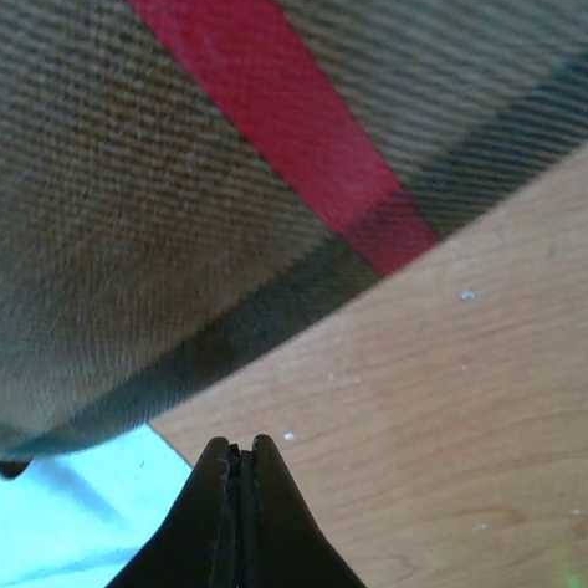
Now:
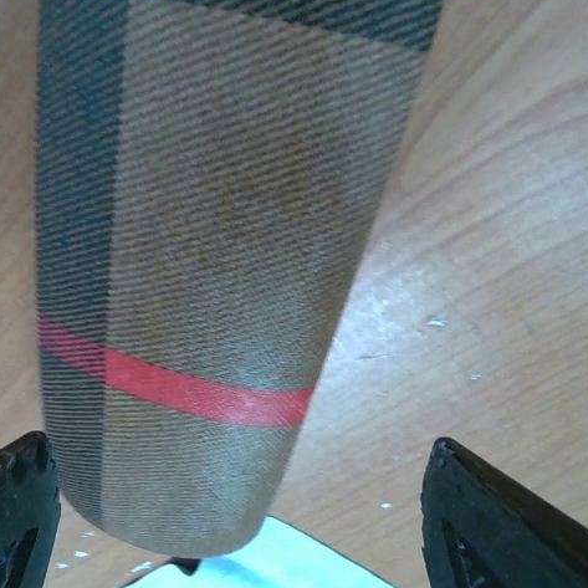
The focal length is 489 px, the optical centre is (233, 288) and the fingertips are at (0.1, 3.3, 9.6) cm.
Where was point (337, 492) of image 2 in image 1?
[240, 408]
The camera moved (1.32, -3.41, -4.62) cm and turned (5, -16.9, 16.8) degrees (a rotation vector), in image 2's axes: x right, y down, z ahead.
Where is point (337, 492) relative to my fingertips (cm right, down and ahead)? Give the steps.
In image 1: (240, 408)
Lens distortion: small
Without the rotation = (240, 408) rotated by (-5, 16.9, -16.8) degrees = (435, 433)
Disparity in x = 435 - 337 = 98 px
Pixels from centre = 435 - 233 = 202 px
Depth = (focal length * move right - pixels from centre * move ahead) / disparity = (489 * 1.32 - 202 * (-4.62)) / 98 = (645.48 - (-933.24)) / 98 = 1578.72 / 98 = 16.1 cm
Right of the camera = (x - centre x) * depth / focal length = (337 - 233) * 16.1 / 489 = 3.4 cm
Down from the camera = (y - centre y) * depth / focal length = (492 - 288) * 16.1 / 489 = 6.7 cm
From the fingertips = (right, down, depth) - fingertips = (3.4, 6.7, 16.1) - (0.1, 3.3, 9.6) = (3.3, 3.4, 6.5) cm
Between the fingers? no
